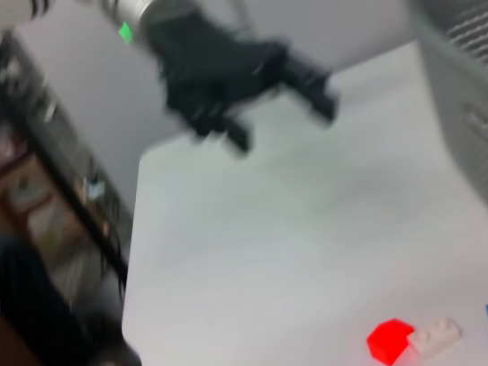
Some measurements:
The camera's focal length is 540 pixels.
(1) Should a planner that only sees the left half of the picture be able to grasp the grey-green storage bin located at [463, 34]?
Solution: no
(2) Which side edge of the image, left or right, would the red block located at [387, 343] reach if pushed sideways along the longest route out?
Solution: left
